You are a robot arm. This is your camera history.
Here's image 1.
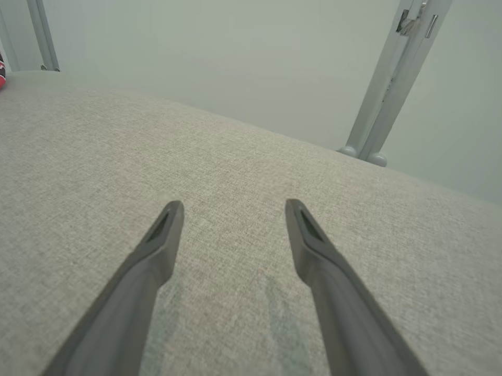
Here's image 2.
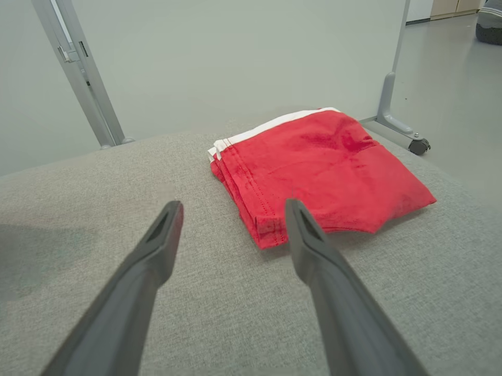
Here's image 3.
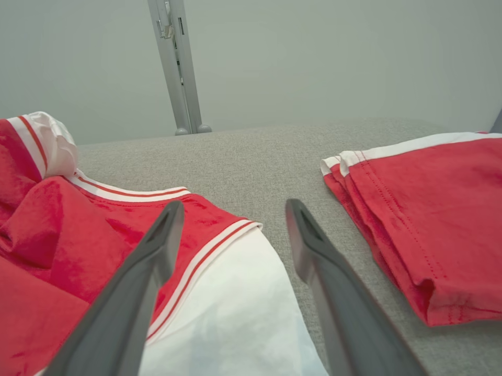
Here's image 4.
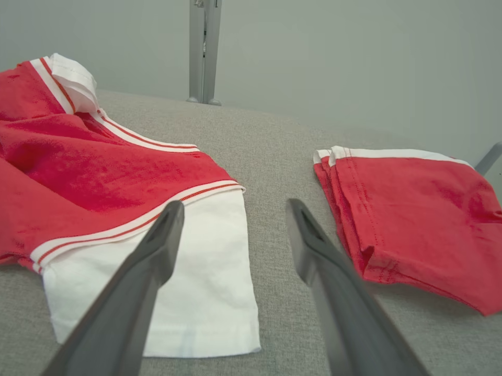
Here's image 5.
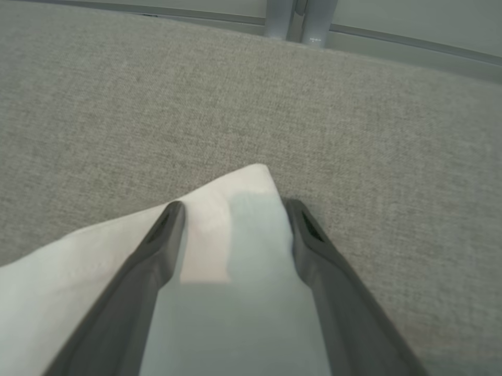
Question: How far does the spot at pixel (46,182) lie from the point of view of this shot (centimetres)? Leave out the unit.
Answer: 9.6

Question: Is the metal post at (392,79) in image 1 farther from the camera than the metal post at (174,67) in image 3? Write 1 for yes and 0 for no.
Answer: 0

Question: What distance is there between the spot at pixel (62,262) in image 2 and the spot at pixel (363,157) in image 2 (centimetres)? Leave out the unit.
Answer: 28.8

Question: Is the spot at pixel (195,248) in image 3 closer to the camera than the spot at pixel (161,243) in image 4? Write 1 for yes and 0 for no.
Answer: 0

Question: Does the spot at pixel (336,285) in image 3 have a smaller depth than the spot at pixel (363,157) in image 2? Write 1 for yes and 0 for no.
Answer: 1

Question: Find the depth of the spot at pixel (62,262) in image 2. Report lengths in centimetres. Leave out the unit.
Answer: 20.7

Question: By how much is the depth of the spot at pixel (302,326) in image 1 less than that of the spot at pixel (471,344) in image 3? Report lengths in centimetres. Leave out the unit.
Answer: 3.9

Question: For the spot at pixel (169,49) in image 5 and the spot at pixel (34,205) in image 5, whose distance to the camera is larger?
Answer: spot at pixel (169,49) in image 5

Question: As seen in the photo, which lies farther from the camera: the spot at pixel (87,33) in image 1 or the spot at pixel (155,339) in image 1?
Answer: spot at pixel (87,33) in image 1

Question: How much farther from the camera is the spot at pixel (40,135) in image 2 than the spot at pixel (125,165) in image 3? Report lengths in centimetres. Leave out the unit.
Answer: 26.8

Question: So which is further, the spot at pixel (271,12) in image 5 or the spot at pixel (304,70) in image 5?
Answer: spot at pixel (271,12) in image 5

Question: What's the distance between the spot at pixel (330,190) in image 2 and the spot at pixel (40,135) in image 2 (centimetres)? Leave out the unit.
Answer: 68.5

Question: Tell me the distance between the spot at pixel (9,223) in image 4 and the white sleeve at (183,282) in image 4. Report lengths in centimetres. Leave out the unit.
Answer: 12.1

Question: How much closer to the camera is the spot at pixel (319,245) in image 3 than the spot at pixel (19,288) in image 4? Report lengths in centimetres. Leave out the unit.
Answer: 6.4

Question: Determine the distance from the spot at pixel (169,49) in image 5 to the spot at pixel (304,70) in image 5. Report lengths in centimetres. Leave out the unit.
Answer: 6.5

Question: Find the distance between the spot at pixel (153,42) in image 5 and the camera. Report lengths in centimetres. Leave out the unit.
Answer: 12.2

